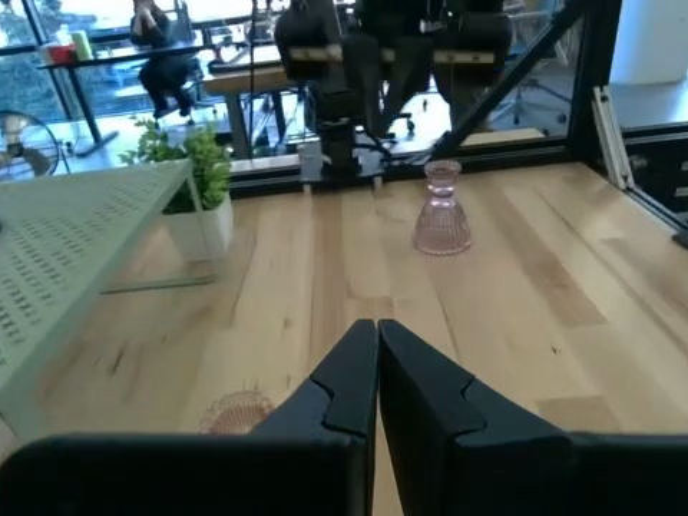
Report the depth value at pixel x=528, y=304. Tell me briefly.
Maybe 43.4 centimeters.
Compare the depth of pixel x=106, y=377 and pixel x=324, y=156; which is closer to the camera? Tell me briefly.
Pixel x=106, y=377 is closest.
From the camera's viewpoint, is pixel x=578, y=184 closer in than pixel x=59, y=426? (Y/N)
N
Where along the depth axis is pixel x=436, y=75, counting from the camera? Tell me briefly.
It's 38.0 centimeters away.
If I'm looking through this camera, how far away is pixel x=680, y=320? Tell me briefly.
Estimated at 39.3 centimeters.
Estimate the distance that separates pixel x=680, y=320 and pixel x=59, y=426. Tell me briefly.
About 52.0 centimeters apart.
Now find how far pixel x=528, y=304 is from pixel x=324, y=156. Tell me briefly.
About 39.8 centimeters.
